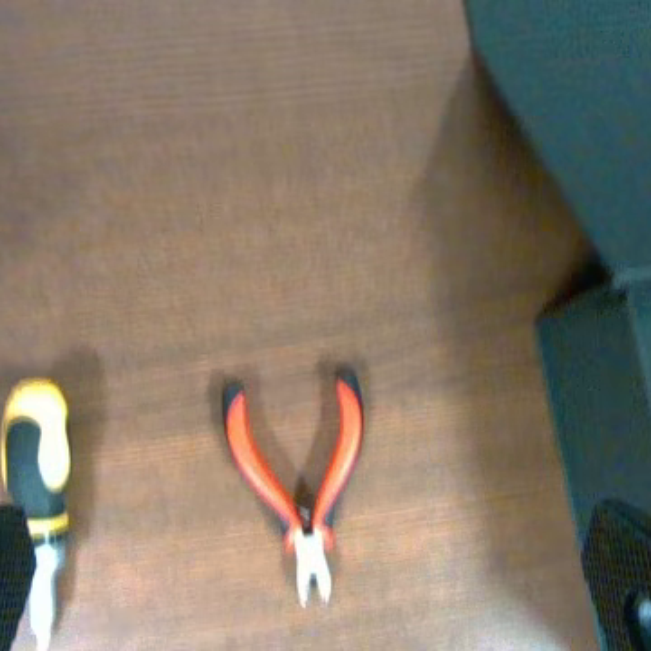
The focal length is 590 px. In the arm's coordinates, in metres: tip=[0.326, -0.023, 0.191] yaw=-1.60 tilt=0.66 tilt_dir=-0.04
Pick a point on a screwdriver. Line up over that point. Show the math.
Screwdriver: at (35, 443)
Spot straight below the gripper: (303, 475)
Error right in the picture ≈ -0.119 m
Error up in the picture ≈ 0.013 m
Picture right, in the arm's axes = (cos(yaw), sin(yaw)) = (cos(-1.60), sin(-1.60)) = (-0.029, -1.000)
Picture up, in the arm's axes = (-sin(yaw), cos(yaw)) = (1.000, -0.029)
Move = error right × picture right + error up × picture up = -0.119 × (-0.029, -1.000) + 0.013 × (1.000, -0.029) = (0.016, 0.119) m
Goal = tip + move = (0.326, -0.023) + (0.016, 0.119) = (0.342, 0.096) m
Length of the move = √(0.016² + 0.119²) = 0.120 m
Lined up before moving (within 0.02 m)? 0.120 ≥ 0.02, so no
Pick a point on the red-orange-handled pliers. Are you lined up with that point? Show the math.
Red-orange-handled pliers: at (308, 536)
Spot straight below the gripper: (303, 475)
Error right in the picture ≈ 0.002 m
Error up in the picture ≈ -0.028 m
Picture right, in the arm's axes = (cos(yaw), sin(yaw)) = (cos(-1.60), sin(-1.60)) = (-0.029, -1.000)
Picture up, in the arm's axes = (-sin(yaw), cos(yaw)) = (1.000, -0.029)
Move = error right × picture right + error up × picture up = 0.002 × (-0.029, -1.000) + (-0.028) × (1.000, -0.029) = (-0.028, -0.001) m
Goal = tip + move = (0.326, -0.023) + (-0.028, -0.001) = (0.298, -0.024) m
Length of the move = √((-0.028)² + (-0.001)²) = 0.028 m
Lined up (within 0.02 m)? 0.028 ≥ 0.02, so no
